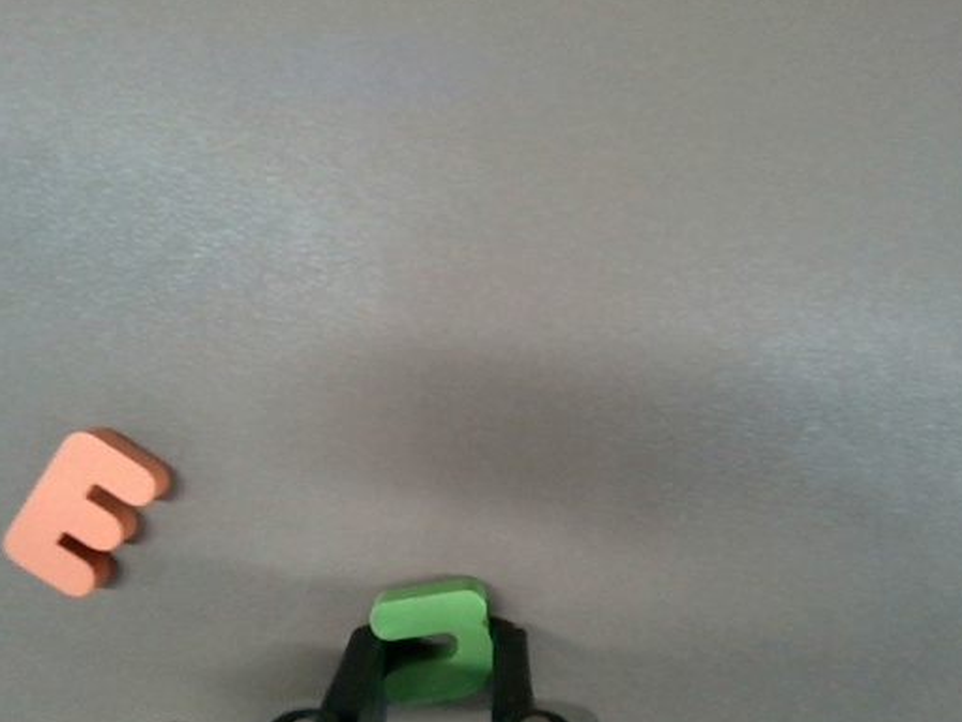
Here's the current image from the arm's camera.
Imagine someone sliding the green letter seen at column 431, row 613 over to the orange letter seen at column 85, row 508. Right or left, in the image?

Left

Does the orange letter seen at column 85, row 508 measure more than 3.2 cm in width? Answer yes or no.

No

